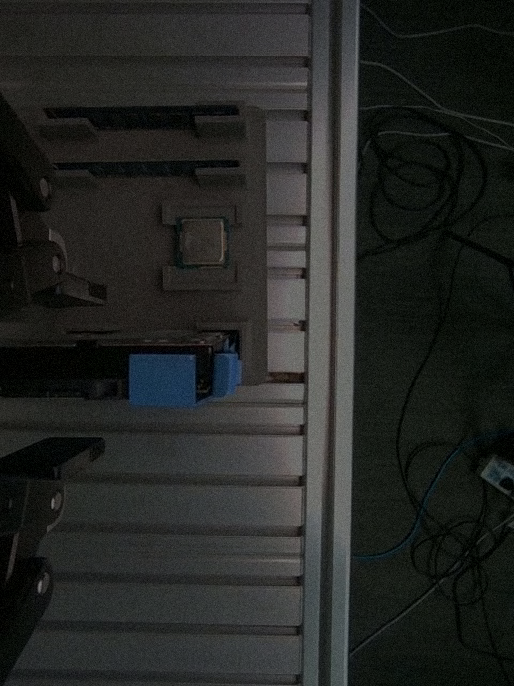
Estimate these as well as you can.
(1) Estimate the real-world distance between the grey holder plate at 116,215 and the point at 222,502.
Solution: 0.233 metres
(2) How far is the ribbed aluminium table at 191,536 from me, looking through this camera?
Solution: 0.329 metres
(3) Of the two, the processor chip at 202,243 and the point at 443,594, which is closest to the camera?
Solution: the processor chip at 202,243
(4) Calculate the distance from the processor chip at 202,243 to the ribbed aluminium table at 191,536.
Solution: 0.224 metres
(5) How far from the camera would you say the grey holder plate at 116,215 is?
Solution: 0.316 metres
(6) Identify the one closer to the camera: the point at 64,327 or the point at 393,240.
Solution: the point at 64,327
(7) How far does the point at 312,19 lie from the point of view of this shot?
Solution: 0.318 metres
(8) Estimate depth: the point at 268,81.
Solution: 0.319 metres
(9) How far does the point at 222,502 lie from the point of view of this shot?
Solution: 0.329 metres
